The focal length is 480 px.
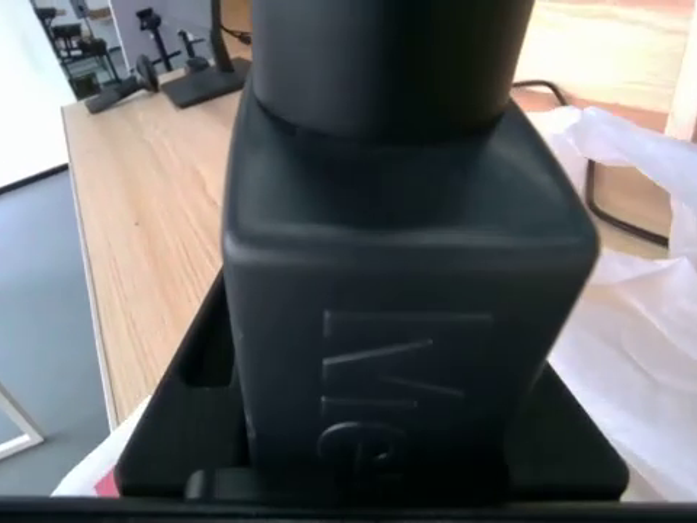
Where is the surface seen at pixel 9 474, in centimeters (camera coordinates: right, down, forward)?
(-99.4, 62.6, 130.9)

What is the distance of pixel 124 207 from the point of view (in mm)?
501

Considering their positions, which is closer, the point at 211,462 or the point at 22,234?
the point at 211,462

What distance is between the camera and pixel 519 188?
0.053 m

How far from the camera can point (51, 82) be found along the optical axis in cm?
314.3

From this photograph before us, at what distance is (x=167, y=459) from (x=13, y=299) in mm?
2513

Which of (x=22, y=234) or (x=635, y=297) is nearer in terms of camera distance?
(x=635, y=297)

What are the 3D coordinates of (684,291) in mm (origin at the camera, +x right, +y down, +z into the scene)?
(143, 13, 214)

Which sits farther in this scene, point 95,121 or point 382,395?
point 95,121

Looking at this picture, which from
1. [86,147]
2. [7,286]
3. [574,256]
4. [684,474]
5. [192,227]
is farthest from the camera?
[7,286]

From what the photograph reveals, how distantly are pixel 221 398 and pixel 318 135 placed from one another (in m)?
0.045

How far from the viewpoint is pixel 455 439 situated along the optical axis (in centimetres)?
6.9

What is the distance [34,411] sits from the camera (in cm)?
148.3

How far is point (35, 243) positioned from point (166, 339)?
8.899 ft

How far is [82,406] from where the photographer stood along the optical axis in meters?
1.478

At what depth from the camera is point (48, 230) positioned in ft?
8.586

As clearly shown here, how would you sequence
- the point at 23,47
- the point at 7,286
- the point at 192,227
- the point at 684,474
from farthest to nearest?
the point at 23,47 > the point at 7,286 > the point at 192,227 > the point at 684,474

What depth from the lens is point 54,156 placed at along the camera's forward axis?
3308mm

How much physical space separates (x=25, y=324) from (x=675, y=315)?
227.7 cm

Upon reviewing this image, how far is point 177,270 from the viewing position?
15.26 inches

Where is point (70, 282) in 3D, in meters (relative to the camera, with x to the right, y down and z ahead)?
(-1.296, 0.099, 2.113)

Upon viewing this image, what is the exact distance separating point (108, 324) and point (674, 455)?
34.4 cm

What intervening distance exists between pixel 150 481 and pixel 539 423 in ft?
0.195
